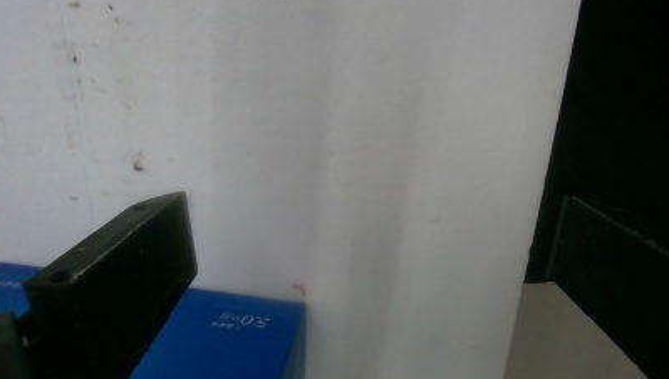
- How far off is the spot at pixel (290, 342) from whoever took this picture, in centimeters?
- Approximately 21.4 centimeters
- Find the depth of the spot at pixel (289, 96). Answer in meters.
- Approximately 0.219 meters
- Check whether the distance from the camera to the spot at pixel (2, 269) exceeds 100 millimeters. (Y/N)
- Y
